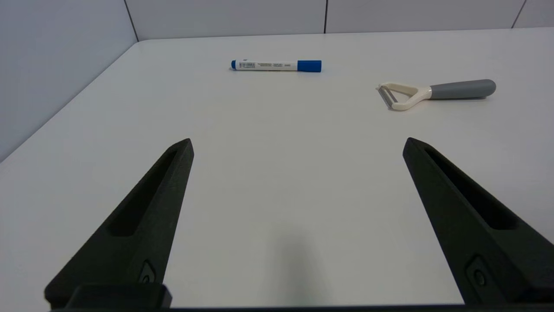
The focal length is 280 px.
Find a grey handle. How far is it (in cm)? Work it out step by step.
Location: (476, 88)
Edges: (432, 92), (495, 87)
Size in the image = √((495 − 432)² + (92 − 87)²) = 63 px
Actual size ≈ 8.1 cm
Depth = focal length × actual size / size in the image = 280 × 8.1 / 63 = 36.0 cm
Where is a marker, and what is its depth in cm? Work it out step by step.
Location: (239, 65)
Edges: (231, 65), (321, 66)
Size in the image = √((321 − 231)² + (66 − 65)²) = 90 px
Actual size ≈ 14.7 cm
Depth = focal length × actual size / size in the image = 280 × 14.7 / 90 = 45.7 cm
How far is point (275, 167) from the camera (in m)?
0.28
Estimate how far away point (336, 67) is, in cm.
46.5
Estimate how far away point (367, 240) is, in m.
0.21
